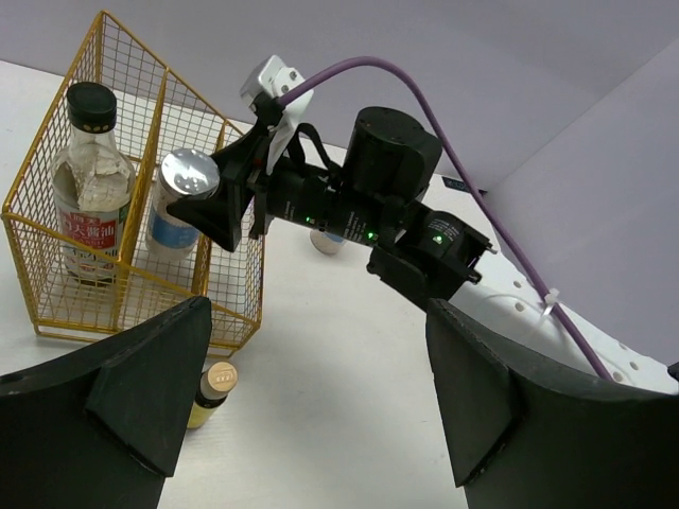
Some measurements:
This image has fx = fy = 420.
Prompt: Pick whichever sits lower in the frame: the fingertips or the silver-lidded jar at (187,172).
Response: In the frame, the fingertips appear lower than the silver-lidded jar at (187,172).

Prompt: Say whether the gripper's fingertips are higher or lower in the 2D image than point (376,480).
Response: The gripper's fingertips are higher in the 2D image.

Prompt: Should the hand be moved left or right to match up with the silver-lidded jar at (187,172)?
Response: Left, I think.

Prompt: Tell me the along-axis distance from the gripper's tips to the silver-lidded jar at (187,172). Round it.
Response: Around 0.25 meters to go.

